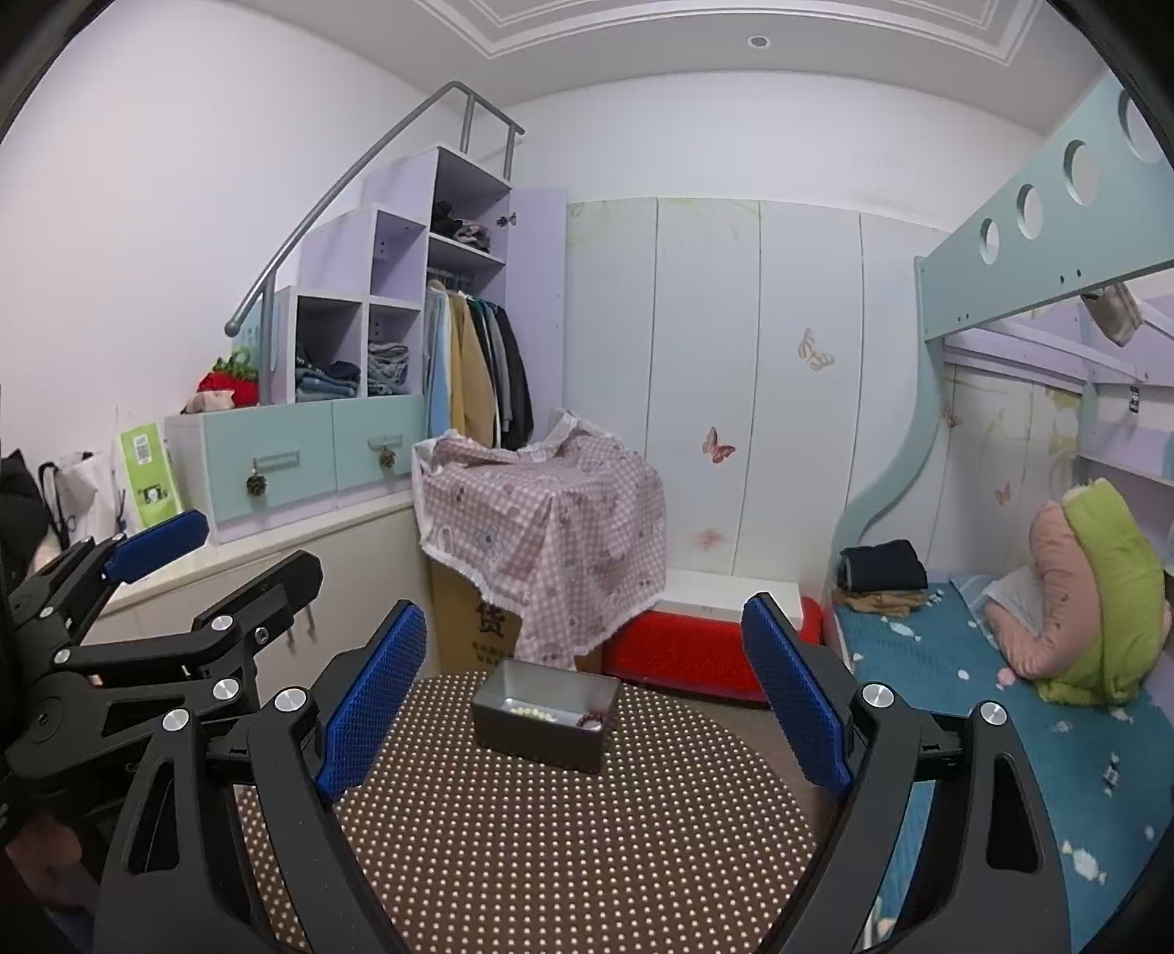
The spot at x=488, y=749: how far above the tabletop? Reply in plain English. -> Its height is 0.000 m.
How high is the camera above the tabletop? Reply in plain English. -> It's 0.378 m up.
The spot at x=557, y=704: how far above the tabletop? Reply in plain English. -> Its height is 0.016 m.
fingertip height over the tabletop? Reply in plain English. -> The tips are 0.316 m up.
